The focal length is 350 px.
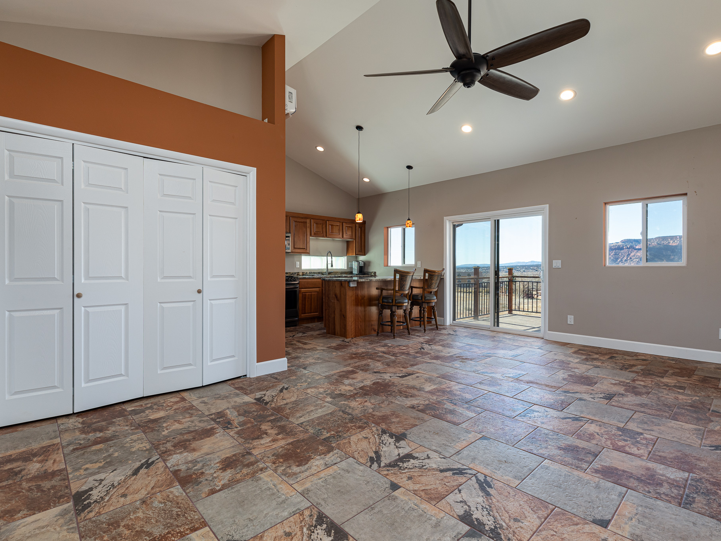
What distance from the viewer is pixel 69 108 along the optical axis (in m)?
2.71

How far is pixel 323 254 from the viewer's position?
8.20m

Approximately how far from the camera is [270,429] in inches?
96.9

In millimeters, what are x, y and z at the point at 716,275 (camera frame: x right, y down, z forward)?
(4245, 56, 3930)

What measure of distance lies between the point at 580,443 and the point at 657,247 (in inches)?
145

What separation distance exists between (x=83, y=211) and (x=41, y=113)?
0.71 meters

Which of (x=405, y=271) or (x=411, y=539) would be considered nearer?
(x=411, y=539)

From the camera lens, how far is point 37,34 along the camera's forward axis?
121 inches

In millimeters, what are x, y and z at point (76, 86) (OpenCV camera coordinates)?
(-2133, -1387, 2735)

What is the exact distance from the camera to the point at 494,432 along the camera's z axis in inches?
92.2

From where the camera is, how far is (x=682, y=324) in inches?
164

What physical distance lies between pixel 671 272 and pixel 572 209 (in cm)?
148

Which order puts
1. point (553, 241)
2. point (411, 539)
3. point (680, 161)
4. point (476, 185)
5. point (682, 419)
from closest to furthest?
point (411, 539) < point (682, 419) < point (680, 161) < point (553, 241) < point (476, 185)

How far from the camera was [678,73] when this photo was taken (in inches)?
136

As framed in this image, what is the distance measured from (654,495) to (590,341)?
3.78 meters

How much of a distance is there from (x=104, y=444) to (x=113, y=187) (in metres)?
1.92

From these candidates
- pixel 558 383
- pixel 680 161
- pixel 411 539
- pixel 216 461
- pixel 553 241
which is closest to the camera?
pixel 411 539

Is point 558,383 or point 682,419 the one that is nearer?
point 682,419

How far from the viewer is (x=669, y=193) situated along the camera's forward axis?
4265 millimetres

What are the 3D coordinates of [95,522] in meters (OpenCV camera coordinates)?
(-1.16, 1.10, 1.59)

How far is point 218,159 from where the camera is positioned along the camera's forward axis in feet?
11.2

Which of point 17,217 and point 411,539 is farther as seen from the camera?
point 17,217

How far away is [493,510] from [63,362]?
3094 millimetres
